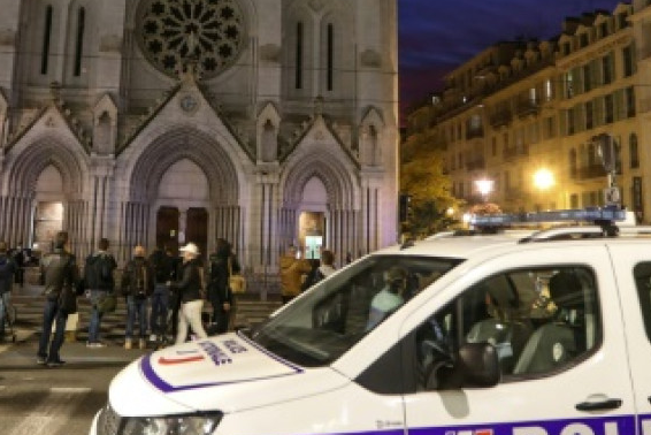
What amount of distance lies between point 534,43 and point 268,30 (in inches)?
952

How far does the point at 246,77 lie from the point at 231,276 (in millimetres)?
17569

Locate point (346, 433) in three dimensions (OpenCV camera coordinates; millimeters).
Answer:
(68, 862, 3099)

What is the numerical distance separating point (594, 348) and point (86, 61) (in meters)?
26.7

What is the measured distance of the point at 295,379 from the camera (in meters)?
3.19

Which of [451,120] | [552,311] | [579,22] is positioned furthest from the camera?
[451,120]

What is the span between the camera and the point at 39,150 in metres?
25.5

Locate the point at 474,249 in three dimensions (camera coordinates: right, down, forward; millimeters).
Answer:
(743, 134, 3760)

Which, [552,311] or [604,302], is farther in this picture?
[552,311]

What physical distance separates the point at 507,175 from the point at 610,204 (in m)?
30.8

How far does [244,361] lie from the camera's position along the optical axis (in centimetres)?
349

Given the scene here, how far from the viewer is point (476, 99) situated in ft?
163

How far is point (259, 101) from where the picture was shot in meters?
27.6

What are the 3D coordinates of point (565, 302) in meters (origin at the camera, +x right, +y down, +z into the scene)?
(1.29, 0.43, 4.13)

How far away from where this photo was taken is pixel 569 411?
11.2 feet

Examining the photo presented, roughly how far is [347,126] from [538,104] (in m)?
17.1

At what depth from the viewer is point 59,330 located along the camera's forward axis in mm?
10400

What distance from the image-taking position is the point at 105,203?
2557 centimetres

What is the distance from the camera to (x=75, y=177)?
2604 centimetres

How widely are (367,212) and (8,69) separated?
1499 cm

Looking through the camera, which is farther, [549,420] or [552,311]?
[552,311]

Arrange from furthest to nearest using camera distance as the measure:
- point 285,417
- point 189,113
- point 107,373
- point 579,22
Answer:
point 579,22 → point 189,113 → point 107,373 → point 285,417

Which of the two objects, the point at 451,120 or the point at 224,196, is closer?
the point at 224,196
